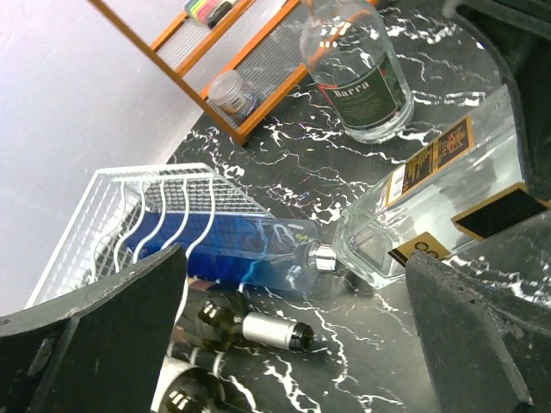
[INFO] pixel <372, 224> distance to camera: 274 millimeters
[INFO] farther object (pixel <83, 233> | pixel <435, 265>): pixel <83, 233>
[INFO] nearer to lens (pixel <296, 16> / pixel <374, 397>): pixel <374, 397>
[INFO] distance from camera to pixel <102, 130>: 652 millimeters
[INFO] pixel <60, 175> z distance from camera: 635 millimeters
